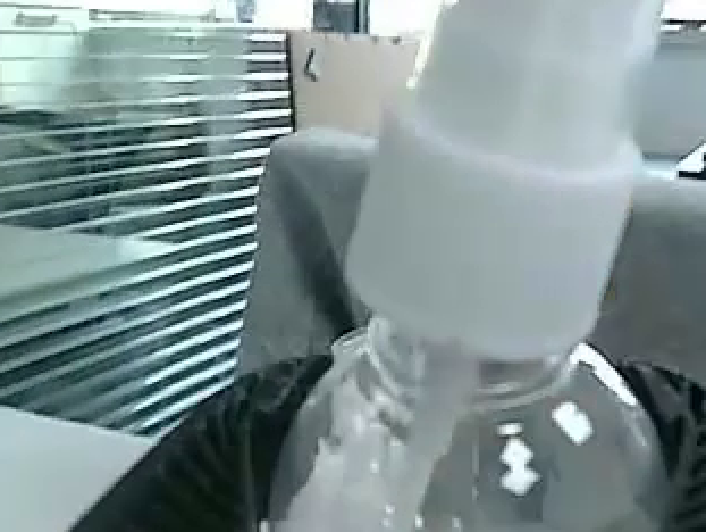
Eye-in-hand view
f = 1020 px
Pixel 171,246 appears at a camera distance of 51.0 inches.
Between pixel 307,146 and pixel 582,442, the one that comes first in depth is pixel 582,442.
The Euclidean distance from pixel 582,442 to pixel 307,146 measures 15.7 inches.
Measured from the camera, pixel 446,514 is 4.1 inches away.
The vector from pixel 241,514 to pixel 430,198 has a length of 1.4 inches.
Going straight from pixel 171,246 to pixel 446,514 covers 47.9 inches.
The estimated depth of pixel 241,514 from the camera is 4.0 inches.
